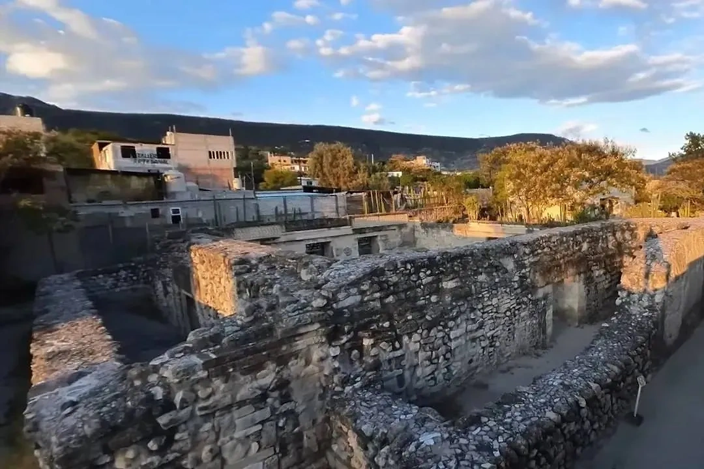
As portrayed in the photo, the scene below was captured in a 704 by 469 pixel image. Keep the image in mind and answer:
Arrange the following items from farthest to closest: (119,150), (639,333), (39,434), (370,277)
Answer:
(119,150) → (639,333) → (370,277) → (39,434)

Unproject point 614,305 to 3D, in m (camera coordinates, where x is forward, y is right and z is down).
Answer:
(8.82, 5.92, 1.60)

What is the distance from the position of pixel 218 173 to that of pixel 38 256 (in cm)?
2525

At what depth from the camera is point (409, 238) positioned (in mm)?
22156

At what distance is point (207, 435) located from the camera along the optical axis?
343 centimetres

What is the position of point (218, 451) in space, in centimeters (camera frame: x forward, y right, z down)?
(350, -119, 194)

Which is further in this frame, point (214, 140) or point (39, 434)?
point (214, 140)

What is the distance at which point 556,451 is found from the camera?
13.5 ft

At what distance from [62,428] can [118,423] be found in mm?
354

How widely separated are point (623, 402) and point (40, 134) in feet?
64.0

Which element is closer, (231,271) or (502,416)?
(502,416)

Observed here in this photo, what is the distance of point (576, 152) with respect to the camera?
19.1m

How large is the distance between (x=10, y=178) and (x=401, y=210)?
20577mm

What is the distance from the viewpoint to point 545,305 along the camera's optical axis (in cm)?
718

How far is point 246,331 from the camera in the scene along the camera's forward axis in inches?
147

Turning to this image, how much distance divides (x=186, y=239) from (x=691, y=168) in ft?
80.8

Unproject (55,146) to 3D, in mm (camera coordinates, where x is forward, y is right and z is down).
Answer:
(18625, -14111, -4176)

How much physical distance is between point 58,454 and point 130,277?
28.4ft

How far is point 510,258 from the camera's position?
6.41 metres

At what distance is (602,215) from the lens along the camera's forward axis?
61.8 ft

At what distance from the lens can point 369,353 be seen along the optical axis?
452 centimetres

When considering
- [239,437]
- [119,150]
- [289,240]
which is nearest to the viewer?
[239,437]

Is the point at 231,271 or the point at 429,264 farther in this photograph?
the point at 231,271
